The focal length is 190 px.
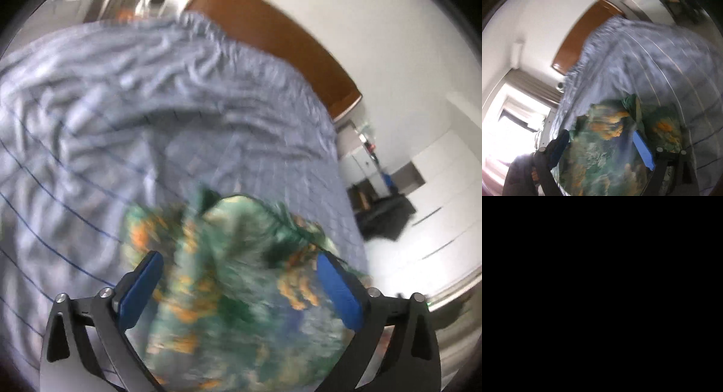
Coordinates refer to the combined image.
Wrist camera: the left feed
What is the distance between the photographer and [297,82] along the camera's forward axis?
1.171 metres

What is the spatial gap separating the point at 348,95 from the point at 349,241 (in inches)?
62.66

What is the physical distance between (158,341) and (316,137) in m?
1.315

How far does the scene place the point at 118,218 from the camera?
17.7cm

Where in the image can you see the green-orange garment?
(229,301)

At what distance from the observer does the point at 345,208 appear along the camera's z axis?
756 mm

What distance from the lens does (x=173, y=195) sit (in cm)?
24.6

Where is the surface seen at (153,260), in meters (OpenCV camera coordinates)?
(-0.048, 0.033, 0.093)

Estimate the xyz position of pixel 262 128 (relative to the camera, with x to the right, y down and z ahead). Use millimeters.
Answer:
(69, -224, 551)

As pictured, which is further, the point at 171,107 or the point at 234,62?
the point at 234,62

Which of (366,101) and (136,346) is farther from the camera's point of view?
(366,101)

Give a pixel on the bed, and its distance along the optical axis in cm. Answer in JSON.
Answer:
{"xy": [90, 136], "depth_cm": 18.8}

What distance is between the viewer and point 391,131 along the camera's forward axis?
5.311 ft

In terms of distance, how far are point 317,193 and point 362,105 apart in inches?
68.55

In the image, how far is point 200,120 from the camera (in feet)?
1.188

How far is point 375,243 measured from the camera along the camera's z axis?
187.6cm

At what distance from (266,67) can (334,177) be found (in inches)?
36.01

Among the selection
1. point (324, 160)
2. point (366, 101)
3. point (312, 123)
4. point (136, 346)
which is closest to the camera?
point (136, 346)

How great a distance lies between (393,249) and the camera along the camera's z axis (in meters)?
1.617
